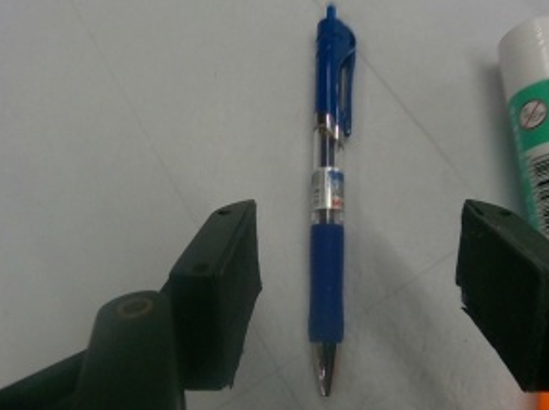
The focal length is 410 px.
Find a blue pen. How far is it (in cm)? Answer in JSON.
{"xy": [335, 37], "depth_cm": 16.4}
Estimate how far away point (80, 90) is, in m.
0.173
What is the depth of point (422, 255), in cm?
14.7
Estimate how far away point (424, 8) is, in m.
0.177
